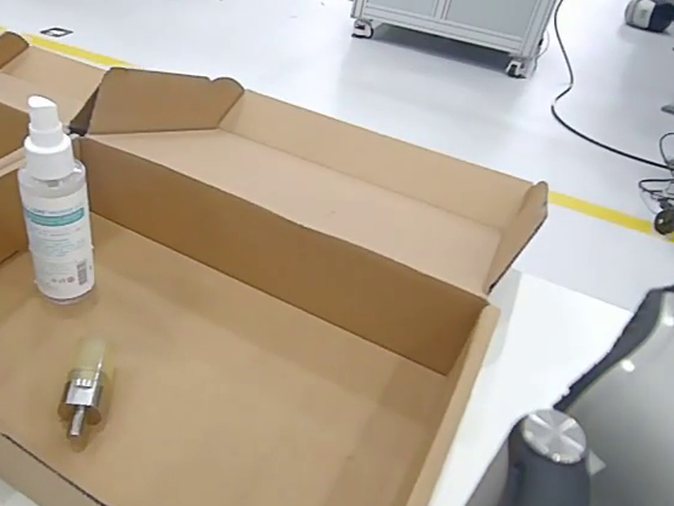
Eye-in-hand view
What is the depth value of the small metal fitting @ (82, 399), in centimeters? 33 cm.
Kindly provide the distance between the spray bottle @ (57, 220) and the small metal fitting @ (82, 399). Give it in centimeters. 12 cm.
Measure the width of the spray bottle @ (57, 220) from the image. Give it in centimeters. 4 cm.
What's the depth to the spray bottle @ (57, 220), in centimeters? 37 cm.
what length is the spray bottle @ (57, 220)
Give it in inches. 5 in.
